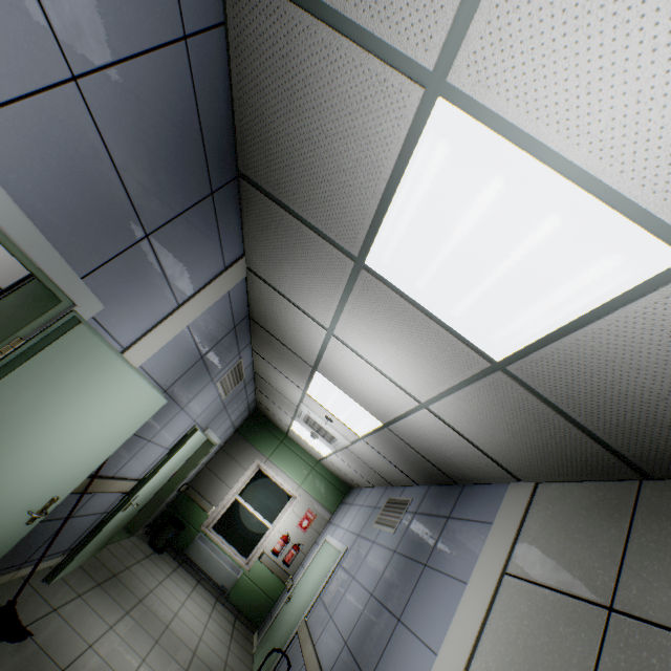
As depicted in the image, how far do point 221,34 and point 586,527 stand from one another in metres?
3.20

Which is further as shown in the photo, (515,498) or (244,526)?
(244,526)

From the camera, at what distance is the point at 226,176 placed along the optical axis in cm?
212

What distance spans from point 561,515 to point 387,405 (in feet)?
5.02

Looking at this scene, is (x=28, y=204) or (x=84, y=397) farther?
(x=84, y=397)

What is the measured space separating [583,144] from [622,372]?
3.29ft

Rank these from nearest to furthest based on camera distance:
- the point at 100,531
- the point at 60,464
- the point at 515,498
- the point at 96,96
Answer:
the point at 96,96, the point at 60,464, the point at 515,498, the point at 100,531

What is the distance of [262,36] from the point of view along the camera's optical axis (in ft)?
4.57

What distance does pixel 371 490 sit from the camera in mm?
6371

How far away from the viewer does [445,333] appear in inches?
78.8

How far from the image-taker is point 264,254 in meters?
2.66

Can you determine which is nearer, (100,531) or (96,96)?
(96,96)

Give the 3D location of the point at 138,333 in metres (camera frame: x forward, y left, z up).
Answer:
(2.42, 1.42, 0.01)

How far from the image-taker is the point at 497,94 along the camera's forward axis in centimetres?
105

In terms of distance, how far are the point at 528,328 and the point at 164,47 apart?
197cm

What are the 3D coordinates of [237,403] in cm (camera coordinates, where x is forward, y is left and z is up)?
(636, 186, -128)

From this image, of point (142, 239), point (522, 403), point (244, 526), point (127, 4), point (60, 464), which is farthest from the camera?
point (244, 526)

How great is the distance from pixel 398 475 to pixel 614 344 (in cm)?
387

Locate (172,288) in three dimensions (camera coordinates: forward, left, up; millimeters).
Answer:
(2400, 1166, 334)

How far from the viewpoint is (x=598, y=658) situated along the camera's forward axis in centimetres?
149

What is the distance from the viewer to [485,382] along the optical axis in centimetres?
208

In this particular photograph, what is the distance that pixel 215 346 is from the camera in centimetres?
372

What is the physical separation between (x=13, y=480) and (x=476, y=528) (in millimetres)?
3334
